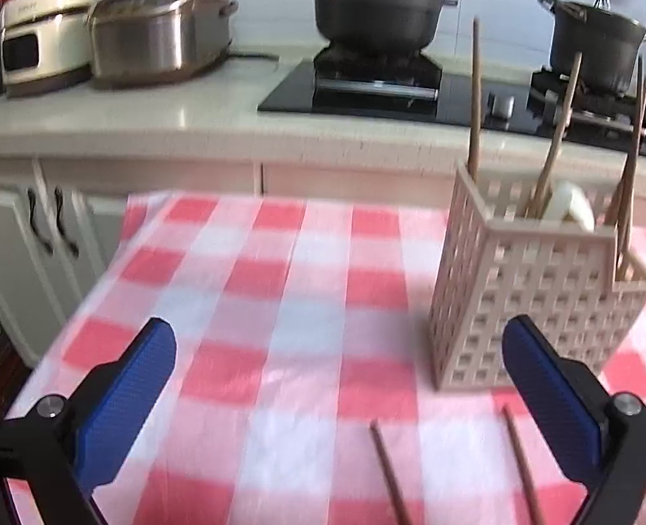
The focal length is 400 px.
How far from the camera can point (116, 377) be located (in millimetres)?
83

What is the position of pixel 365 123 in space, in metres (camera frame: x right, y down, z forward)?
(0.052, -0.173, 0.478)

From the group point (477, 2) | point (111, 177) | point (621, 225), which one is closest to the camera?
point (621, 225)

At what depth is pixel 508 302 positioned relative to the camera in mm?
217

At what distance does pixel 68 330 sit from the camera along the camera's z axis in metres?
0.303

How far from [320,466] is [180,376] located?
123 mm

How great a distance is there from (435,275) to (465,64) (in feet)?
2.415

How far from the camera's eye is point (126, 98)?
585mm

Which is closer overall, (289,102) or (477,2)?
(289,102)

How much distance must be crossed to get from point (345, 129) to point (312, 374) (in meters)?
0.293

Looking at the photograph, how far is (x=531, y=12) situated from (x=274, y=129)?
837mm

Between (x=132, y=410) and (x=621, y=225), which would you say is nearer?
(x=132, y=410)

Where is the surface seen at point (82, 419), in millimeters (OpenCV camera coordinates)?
(-49, 34, 68)

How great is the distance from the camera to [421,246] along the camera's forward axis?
1.421ft

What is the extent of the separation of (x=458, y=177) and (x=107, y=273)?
13.49 inches

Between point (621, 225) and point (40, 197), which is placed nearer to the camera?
point (621, 225)

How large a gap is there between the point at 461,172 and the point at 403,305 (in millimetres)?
151

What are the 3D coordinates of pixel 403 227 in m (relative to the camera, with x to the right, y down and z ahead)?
(0.095, -0.041, 0.463)

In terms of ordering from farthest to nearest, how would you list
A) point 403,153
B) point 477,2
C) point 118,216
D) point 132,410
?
point 477,2 → point 118,216 → point 403,153 → point 132,410

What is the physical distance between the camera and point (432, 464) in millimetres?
229

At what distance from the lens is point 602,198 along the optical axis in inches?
9.82

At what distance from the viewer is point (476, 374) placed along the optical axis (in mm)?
260

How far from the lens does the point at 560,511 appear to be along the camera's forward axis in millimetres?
187
